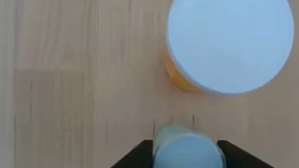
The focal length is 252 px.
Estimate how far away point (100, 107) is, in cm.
15.0
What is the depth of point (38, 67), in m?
0.148
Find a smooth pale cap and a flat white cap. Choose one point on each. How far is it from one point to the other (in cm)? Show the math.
Smooth pale cap: pixel (187, 167), depth ≈ 8.9 cm
Flat white cap: pixel (231, 32), depth ≈ 8.6 cm
Offset across the image ≈ 4.9 cm
Depth offset = 8.9 - 8.6 = 0.3 cm
Straight-line distance = sqrt(offset across the image^2 + depth offset^2) = sqrt(4.9^2 + 0.3^2) = 4.9 cm
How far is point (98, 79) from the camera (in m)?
0.150
